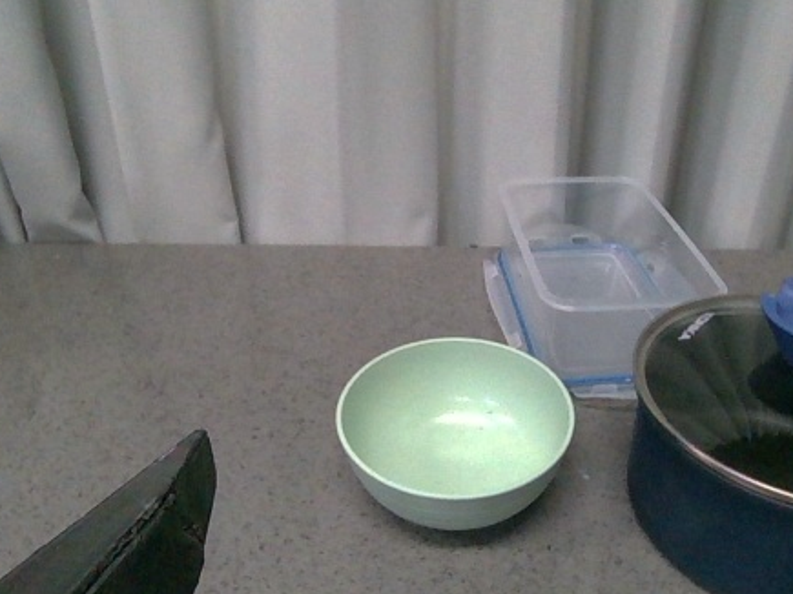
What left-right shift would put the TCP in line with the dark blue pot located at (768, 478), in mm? Right by 134 millimetres.
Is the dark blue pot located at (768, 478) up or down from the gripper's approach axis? Down.
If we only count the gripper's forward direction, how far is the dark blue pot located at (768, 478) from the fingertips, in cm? 15 centimetres.
